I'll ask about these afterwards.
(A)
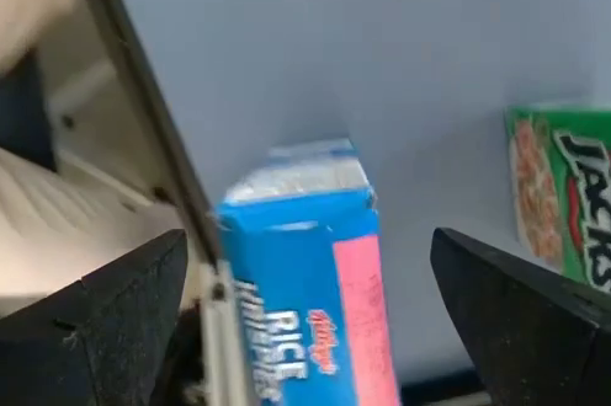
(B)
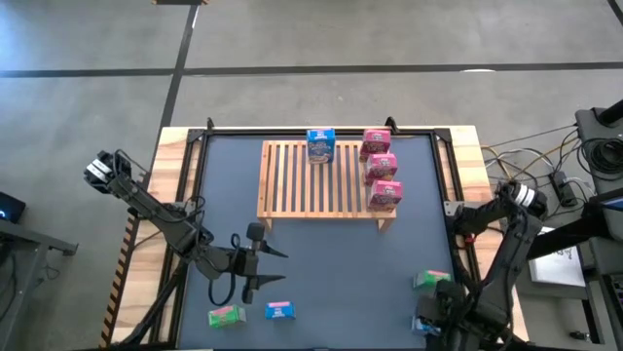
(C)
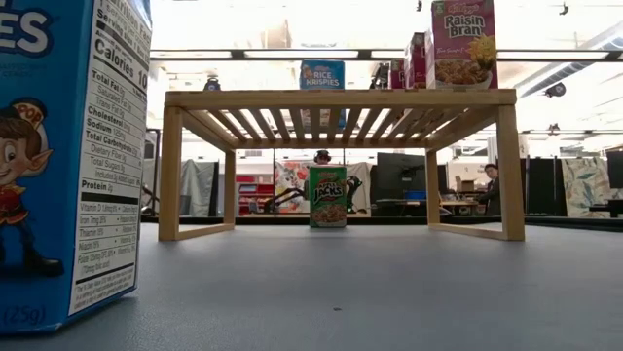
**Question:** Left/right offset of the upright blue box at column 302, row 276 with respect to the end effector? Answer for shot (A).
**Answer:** Left: 0.4 centimeters

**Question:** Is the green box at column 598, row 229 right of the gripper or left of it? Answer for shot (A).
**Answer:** Right

